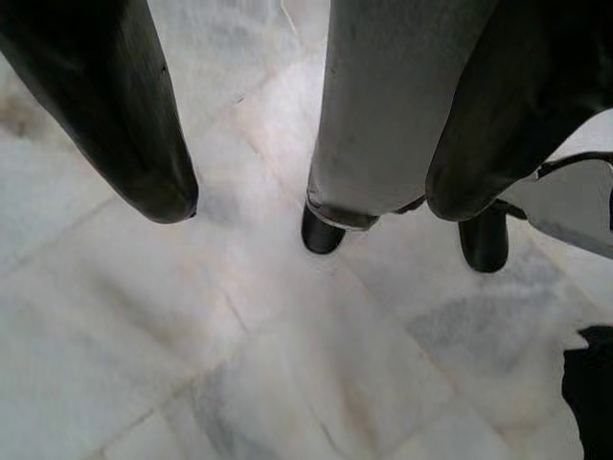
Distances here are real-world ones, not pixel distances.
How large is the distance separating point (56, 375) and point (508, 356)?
0.688 meters

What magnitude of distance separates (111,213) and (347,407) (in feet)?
1.547

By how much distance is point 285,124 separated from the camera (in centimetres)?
59.7

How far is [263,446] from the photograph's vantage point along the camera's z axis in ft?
1.865

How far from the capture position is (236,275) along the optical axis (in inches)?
23.02

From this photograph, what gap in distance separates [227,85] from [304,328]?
399 millimetres

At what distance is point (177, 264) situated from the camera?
58.7 cm

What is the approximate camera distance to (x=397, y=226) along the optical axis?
0.587 metres

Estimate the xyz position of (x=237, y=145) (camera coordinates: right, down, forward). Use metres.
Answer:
(-0.108, -0.144, 0.599)

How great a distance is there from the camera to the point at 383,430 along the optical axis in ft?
1.868

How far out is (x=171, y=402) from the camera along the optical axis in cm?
57.3

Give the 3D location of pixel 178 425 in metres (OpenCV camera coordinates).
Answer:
(-0.191, 0.283, 0.571)

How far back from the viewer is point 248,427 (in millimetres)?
570

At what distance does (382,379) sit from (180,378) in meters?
0.305

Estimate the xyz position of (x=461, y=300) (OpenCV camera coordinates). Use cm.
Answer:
(23.7, 9.7, 58.0)

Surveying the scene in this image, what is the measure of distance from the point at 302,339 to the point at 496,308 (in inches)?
11.83

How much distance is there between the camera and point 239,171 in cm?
60.3

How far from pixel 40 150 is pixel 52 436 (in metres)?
0.443
